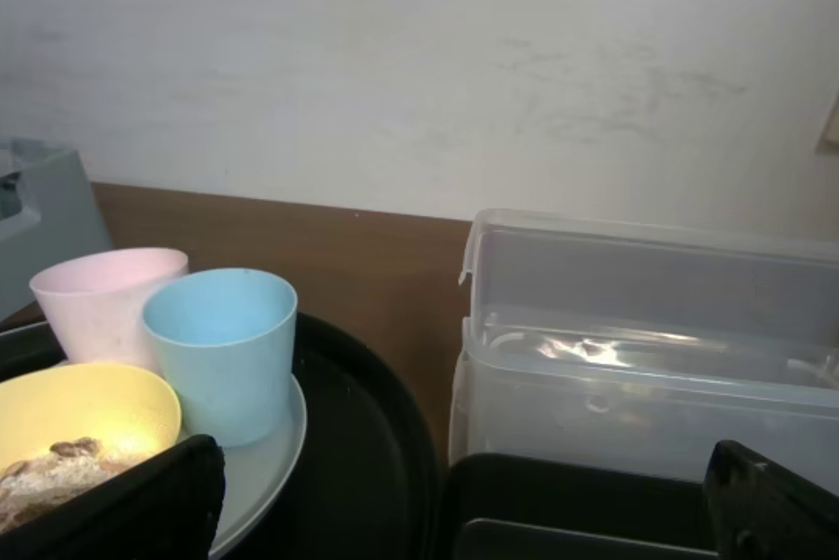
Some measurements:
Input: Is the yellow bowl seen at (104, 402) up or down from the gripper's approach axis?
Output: Down
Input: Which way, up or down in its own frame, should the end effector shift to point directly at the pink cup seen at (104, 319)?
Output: Down
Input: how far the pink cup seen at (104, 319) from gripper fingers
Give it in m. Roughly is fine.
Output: 0.25 m
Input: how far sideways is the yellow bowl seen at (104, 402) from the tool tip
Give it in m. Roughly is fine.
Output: Left by 0.19 m
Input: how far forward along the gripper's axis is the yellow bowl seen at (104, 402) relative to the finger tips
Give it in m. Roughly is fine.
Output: 0.15 m
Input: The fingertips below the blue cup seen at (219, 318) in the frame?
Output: Yes
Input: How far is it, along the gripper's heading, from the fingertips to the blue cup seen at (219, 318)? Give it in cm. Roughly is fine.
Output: 19 cm
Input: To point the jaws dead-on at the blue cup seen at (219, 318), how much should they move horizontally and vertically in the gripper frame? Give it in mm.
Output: Left by 144 mm and down by 73 mm
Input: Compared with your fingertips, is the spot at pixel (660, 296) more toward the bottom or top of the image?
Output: Top
